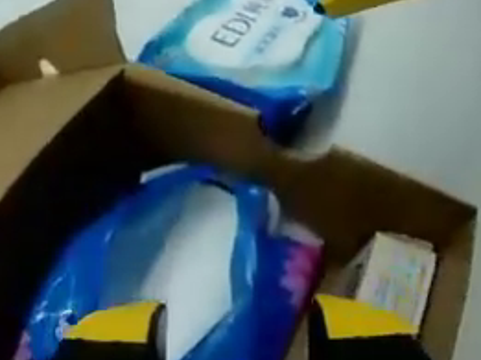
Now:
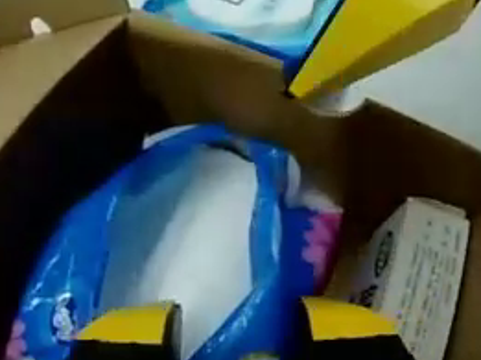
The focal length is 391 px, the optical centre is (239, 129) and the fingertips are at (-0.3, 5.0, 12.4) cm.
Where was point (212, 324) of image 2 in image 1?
[195, 336]
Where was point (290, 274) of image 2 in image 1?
[265, 298]
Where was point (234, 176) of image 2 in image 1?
[219, 210]
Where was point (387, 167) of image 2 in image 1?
[358, 204]
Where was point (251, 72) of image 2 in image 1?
[234, 121]
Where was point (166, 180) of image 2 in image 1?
[159, 211]
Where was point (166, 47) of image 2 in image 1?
[159, 95]
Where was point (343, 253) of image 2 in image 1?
[321, 282]
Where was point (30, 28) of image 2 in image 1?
[39, 68]
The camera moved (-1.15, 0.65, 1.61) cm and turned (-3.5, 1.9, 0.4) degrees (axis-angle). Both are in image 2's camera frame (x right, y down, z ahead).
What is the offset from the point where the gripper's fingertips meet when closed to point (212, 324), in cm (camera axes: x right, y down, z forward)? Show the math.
Match in image 1: (195, 336)
Lens distortion: too large to triangulate
Depth ≈ 11.4 cm
Right of the camera ≈ -0.9 cm
Down from the camera ≈ 6.2 cm
From the fingertips = (right, down, depth) - fingertips = (-0.9, 6.2, 11.4) - (-0.3, 5.0, 12.4) = (-0.6, 1.2, -1.0) cm
Between the fingers? maybe
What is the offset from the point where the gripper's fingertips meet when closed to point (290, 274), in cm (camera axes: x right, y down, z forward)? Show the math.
Match in image 1: (265, 298)
Lens distortion: significant, but it mostly cancels in the depth
Corrected for the turn = (265, 298) rotated by (3.5, -1.9, -0.4) degrees = (253, 270)
Shift in x = 253 - 290 = -37 px
Pixels from centre = 253 - 239 = 14 px
Depth = (focal length × move right - pixels from centre × move ahead) / shift = (391 × (-1.15) - 14 × 1.61) / (-37) = (-449.65 - 22.54) / (-37) = -472.19 / (-37) = 12.8 cm
Right of the camera ≈ 1.8 cm
Down from the camera ≈ 5.0 cm
From the fingertips = (right, down, depth) - fingertips = (1.8, 5.0, 12.8) - (-0.3, 5.0, 12.4) = (2.1, 0.0, 0.4) cm
Between the fingers? maybe
